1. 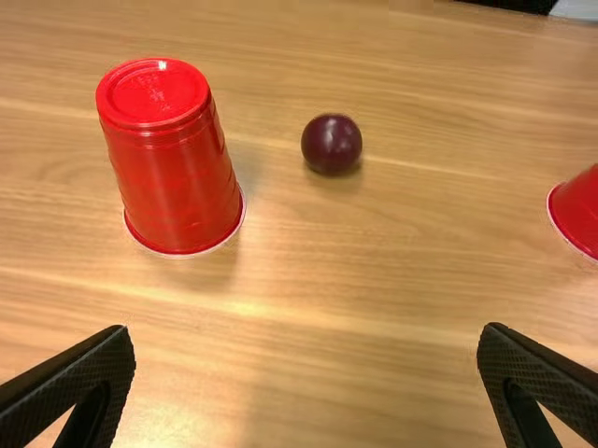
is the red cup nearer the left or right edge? Left
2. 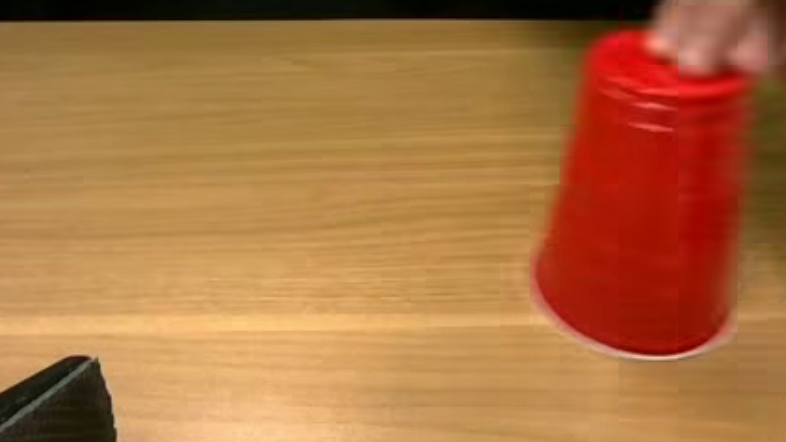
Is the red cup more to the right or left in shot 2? Right
